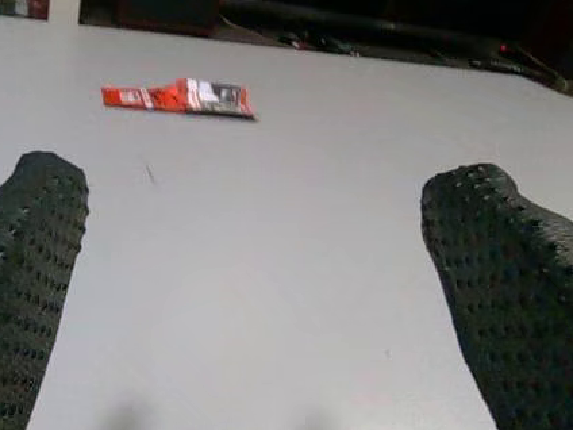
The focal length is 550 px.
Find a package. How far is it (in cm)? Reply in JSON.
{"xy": [199, 96], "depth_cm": 52.0}
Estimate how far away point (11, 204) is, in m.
0.079
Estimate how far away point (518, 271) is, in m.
0.075
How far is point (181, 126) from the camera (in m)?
0.468
